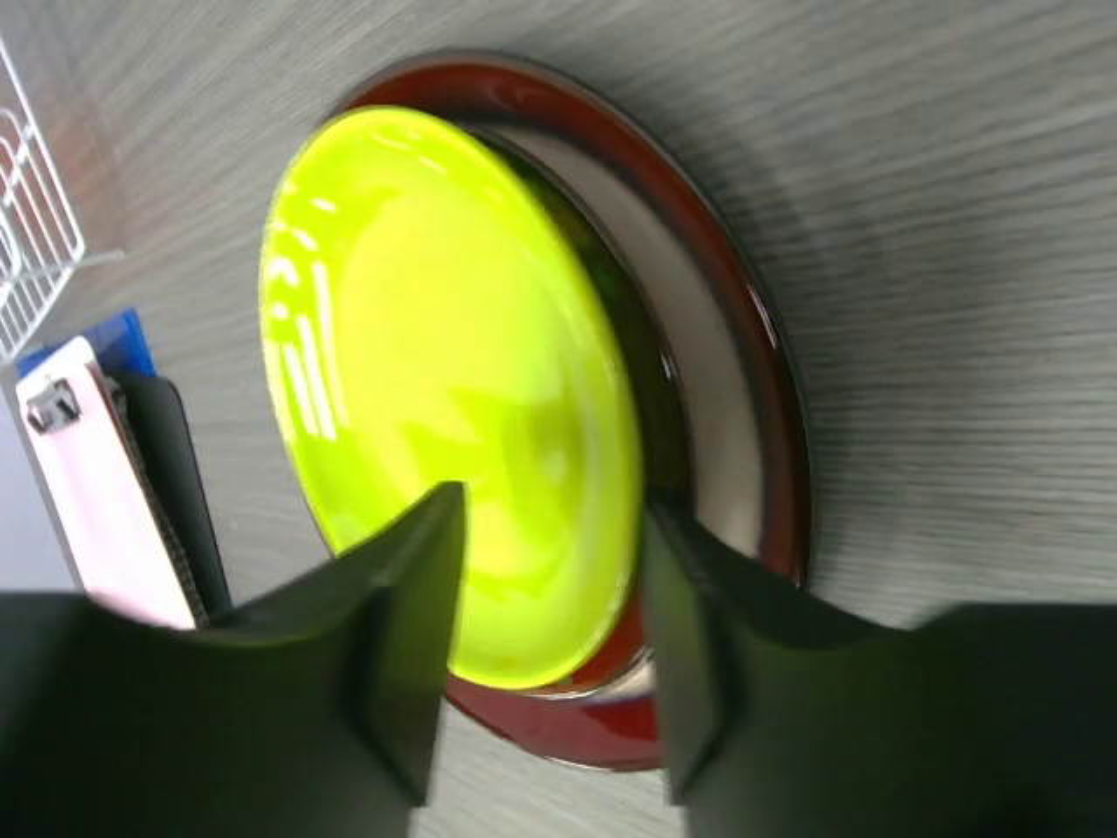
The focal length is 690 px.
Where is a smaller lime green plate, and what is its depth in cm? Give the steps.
Pixel: (440, 344)
Opposite edges: (345, 117), (560, 678)
Apparent size = √((560 − 345)² + (678 − 117)²) = 601 px
Actual size ≈ 13.4 cm
Depth = focal length × actual size ÷ apparent size = 690 × 13.4 ÷ 601 = 15.4 cm
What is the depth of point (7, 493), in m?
0.680
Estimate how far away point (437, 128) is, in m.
0.134
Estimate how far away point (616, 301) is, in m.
0.126
